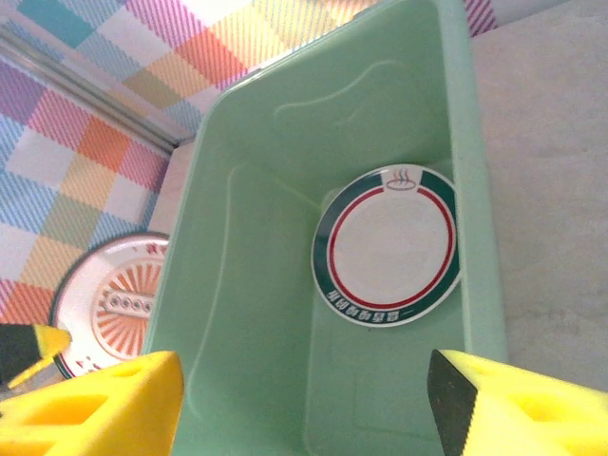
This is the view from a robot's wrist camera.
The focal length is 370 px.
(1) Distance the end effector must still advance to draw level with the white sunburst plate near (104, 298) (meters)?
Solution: 0.28 meters
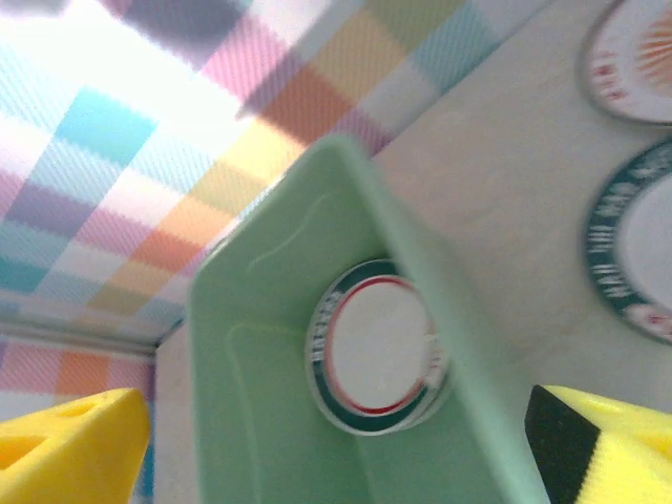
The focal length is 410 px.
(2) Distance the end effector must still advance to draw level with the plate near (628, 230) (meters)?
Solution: 0.25 meters
